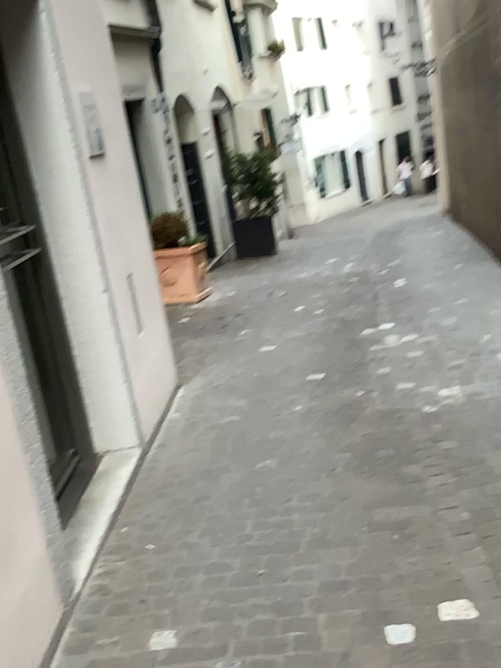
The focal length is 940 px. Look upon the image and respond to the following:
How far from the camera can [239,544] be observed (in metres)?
3.37

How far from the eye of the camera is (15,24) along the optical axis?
3.99 metres

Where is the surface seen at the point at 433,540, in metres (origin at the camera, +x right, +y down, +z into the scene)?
(0.63, 0.70, 3.20)

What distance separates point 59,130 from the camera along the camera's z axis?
4.15 m

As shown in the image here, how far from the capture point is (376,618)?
9.00ft

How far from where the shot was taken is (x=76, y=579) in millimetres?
3173

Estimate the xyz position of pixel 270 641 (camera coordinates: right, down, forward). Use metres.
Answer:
(0.06, 0.88, 2.69)

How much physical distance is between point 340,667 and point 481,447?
5.44 feet

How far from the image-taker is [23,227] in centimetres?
416

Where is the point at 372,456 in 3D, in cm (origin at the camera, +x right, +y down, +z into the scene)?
(52, 53, 404)

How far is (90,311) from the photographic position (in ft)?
14.0

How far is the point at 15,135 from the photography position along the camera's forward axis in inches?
162

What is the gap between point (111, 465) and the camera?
13.8 ft
